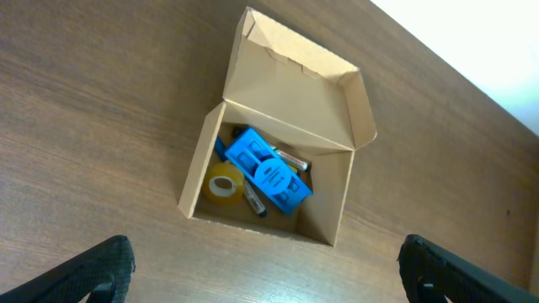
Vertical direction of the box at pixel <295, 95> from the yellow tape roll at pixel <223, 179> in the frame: up
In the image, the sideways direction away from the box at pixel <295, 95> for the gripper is left.
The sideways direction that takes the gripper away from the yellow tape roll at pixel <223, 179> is right.
